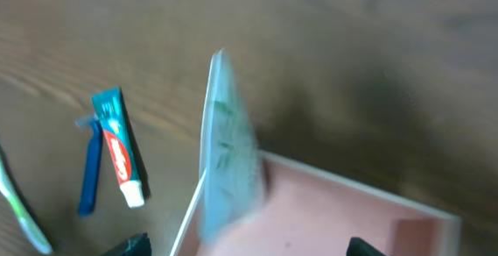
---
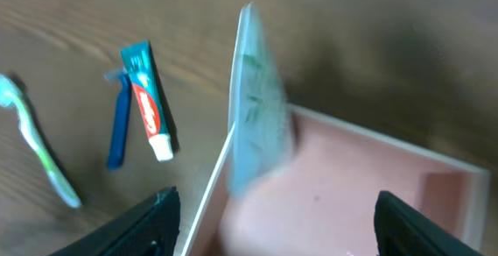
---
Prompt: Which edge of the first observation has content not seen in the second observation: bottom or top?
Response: Top

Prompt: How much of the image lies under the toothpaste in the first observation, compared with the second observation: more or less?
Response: Less

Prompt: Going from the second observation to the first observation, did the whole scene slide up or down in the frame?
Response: Down

